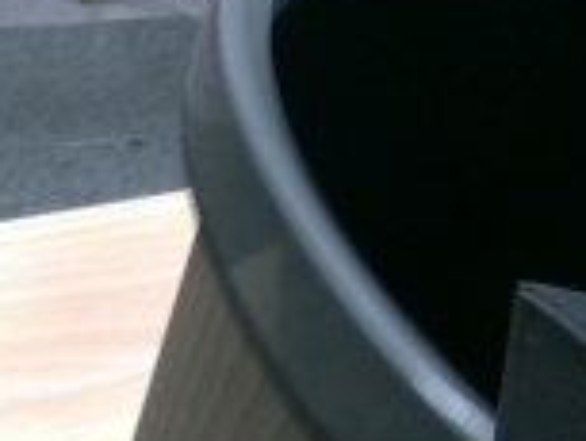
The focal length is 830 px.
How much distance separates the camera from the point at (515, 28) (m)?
0.285
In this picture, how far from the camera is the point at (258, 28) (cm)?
17.3
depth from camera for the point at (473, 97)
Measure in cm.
29.1
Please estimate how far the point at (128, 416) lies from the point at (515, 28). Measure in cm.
25.7
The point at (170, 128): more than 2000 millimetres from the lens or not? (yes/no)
no
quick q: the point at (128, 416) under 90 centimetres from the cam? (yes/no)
yes
